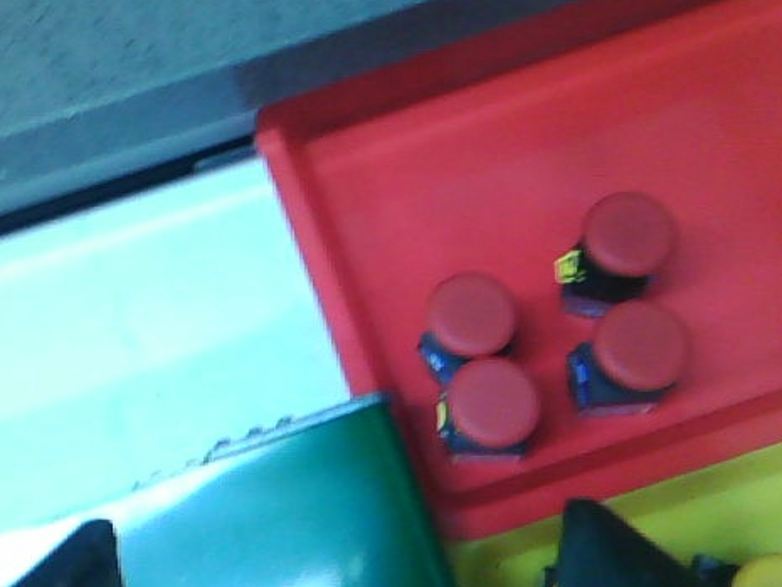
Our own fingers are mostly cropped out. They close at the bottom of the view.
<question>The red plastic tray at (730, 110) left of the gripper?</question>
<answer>No.</answer>
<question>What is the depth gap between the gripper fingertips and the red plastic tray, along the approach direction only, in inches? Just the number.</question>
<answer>14</answer>
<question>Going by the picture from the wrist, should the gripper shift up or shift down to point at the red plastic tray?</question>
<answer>up</answer>
